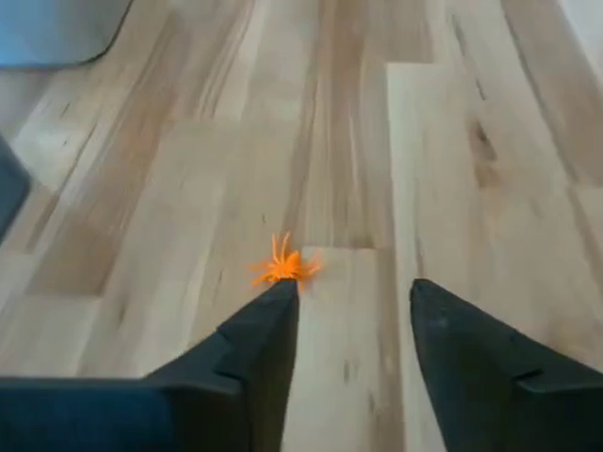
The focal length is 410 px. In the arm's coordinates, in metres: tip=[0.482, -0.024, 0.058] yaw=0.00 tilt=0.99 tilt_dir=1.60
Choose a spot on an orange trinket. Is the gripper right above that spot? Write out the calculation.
Orange trinket: pixel (283, 265)
Where the gripper would land: (355, 374)
Offset right in the picture ≈ -0.032 m
Offset up in the picture ≈ 0.049 m
Picture right, in the arm's axes = (cos(yaw), sin(yaw)) = (cos(0.00), sin(0.00)) = (1.000, 0.000)
Picture up, in the arm's axes = (-sin(yaw), cos(yaw)) = (0.000, 1.000)
Move = offset right * picture right + offset up * picture up = -0.032 * (1.000, 0.000) + 0.049 * (0.000, 1.000) = (-0.032, 0.049) m
Goal = tip + move = (0.482, -0.024) + (-0.032, 0.049) = (0.450, 0.025) m
Length of the move = sqrt((-0.032)^2 + 0.049^2) = 0.059 m
Lined up (within 0.02 m)? 0.059 >= 0.02, so no
